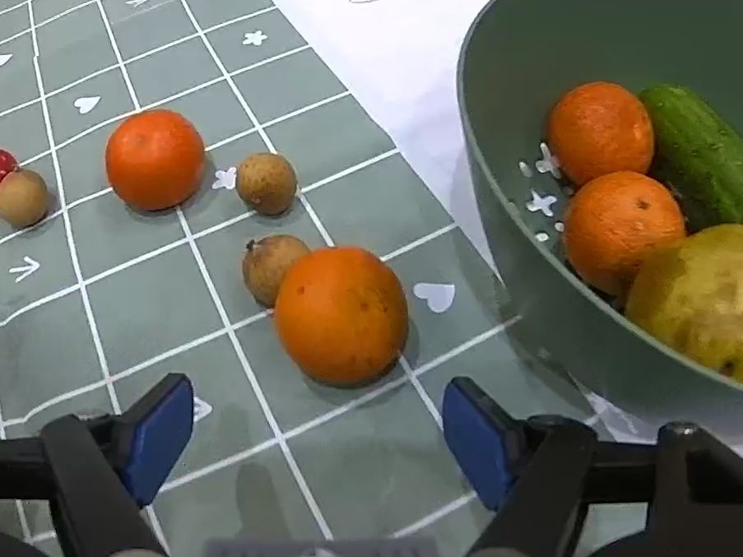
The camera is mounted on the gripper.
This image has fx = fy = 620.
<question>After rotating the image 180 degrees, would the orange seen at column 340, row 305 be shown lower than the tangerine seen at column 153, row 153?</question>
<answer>no</answer>
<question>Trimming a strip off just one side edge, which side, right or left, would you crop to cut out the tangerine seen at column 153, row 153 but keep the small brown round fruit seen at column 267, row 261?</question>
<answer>left</answer>
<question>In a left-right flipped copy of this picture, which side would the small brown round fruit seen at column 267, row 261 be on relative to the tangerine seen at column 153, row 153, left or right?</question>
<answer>left</answer>
